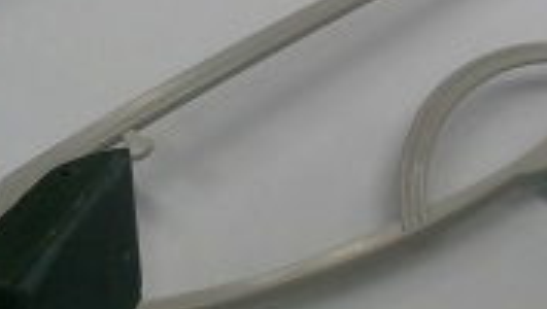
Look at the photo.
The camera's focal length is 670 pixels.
> Please compute the straight-line distance between point (517, 245) and point (26, 270). Report lengths in centimeters. Tell me briefly.
Best guess: 18.6 cm.
> Is point (446, 29) less than 55 cm away from where the picture was taken? Answer yes or no.
yes
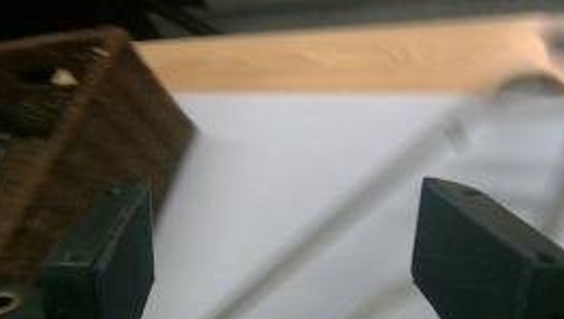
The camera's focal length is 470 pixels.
> Please compute the straight-line distance between point (547, 150) and point (155, 129). Report lengths in centimeters. Tell me briefly.
Best guess: 27.8 cm.
> Is point (16, 179) less than 93 cm away from where the picture was taken? Answer yes or no.
yes
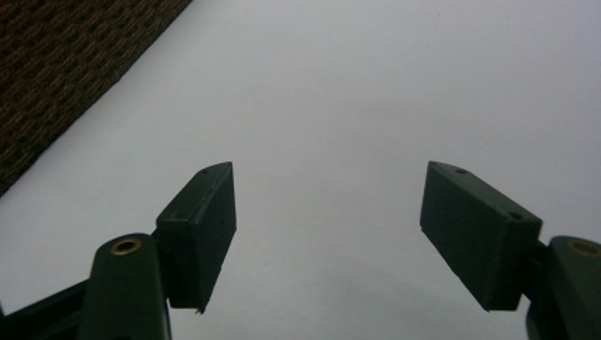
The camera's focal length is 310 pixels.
> Please compute the straight-line distance between point (308, 220) and point (187, 312). Report lengths in centimeters. Tell me briefly.
Best guess: 9.1 cm.
> Is point (308, 220) less than 10 cm away from where the picture was taken? Answer yes or no.
no
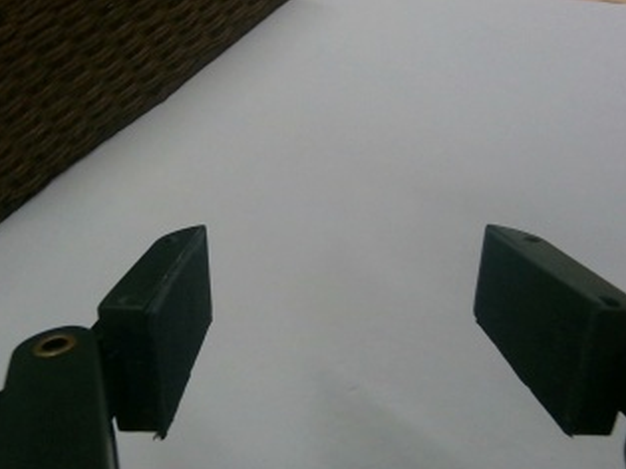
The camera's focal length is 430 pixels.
> Please compute the straight-line distance between point (259, 382) and point (70, 24). Report lengths in centimeters. Tell me briefly.
Best guess: 27.9 cm.
> Is point (259, 382) less than 9 cm away from where the picture was taken? Answer yes or no.
no
